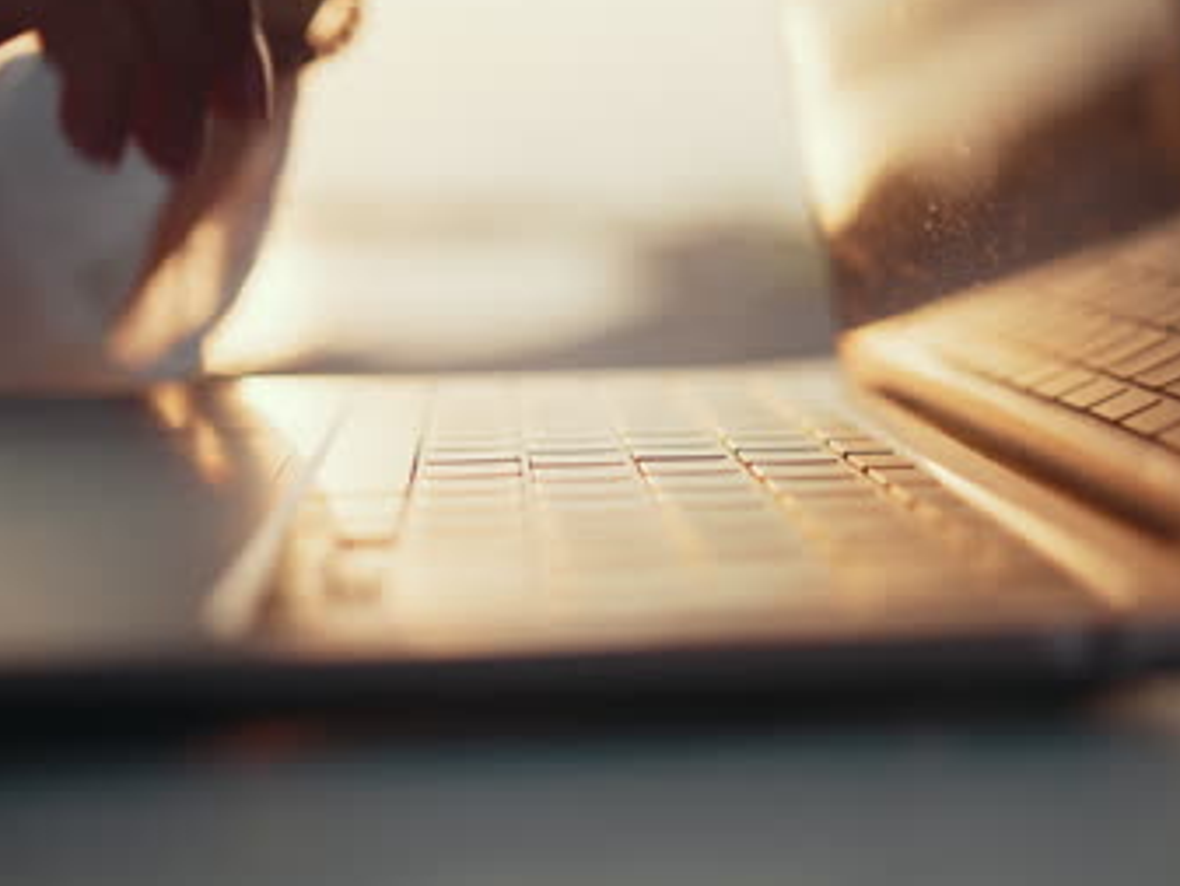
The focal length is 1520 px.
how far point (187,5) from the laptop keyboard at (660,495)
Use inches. 5 in
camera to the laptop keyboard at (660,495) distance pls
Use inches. 9 in
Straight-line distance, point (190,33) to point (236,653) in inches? 7 in
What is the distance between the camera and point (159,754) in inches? 6 in
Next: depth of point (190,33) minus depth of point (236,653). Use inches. 5 in
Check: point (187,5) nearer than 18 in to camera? yes
